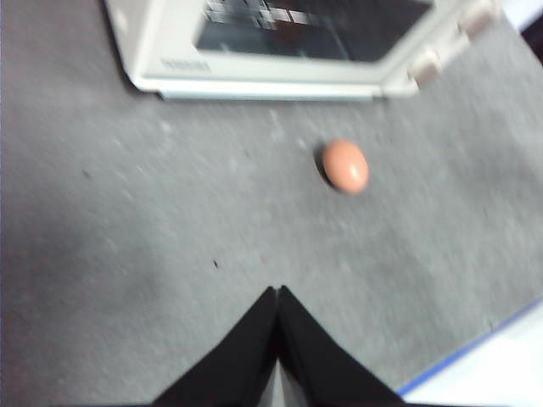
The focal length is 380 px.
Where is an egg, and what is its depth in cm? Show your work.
Location: (344, 160)
Edge pixels: (333, 140), (358, 192)
Apparent size = √((358 − 333)² + (192 − 140)²) = 58 px
Real size ≈ 6.5 cm
Depth = focal length × real size ÷ apparent size = 380 × 6.5 ÷ 58 = 42.6 cm
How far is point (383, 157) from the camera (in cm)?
48.5
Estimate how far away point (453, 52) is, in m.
0.463
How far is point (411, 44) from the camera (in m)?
0.426
